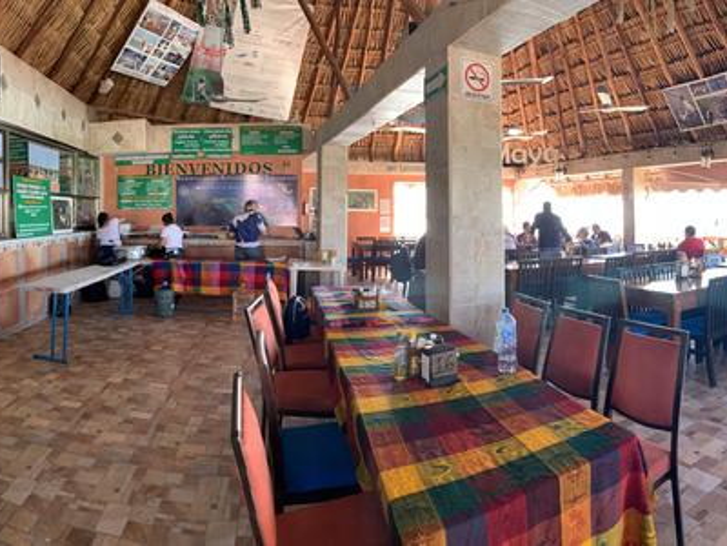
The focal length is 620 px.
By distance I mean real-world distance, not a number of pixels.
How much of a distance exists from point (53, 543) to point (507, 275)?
16.7ft

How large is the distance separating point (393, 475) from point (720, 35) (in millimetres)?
10265

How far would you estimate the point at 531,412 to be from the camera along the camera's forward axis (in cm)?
194

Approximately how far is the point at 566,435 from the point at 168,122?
9.71m

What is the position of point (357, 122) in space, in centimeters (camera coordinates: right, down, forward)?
(-8, -151, 621)

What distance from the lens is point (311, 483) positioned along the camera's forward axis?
6.79 ft

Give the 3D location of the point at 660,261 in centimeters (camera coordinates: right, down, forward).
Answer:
(358, -14, 761)

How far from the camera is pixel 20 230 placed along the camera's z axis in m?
6.91

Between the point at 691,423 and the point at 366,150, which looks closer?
the point at 691,423

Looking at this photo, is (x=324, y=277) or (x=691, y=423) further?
(x=324, y=277)

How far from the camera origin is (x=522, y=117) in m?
13.5

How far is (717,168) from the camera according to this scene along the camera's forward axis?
12.8 m

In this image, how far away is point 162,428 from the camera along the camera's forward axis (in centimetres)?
366

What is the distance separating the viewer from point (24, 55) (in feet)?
21.9

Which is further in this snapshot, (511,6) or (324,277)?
(324,277)

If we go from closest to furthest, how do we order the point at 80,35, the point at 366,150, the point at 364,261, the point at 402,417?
the point at 402,417
the point at 80,35
the point at 364,261
the point at 366,150

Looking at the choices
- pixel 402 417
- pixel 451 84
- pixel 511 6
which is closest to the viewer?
pixel 402 417

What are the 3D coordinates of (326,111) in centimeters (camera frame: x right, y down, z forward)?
(-76, -317, 1214)

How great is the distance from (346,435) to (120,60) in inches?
301

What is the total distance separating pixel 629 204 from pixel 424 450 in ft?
41.4

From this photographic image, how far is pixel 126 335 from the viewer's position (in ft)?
21.2

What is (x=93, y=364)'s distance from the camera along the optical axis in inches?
204

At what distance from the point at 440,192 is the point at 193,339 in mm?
3602
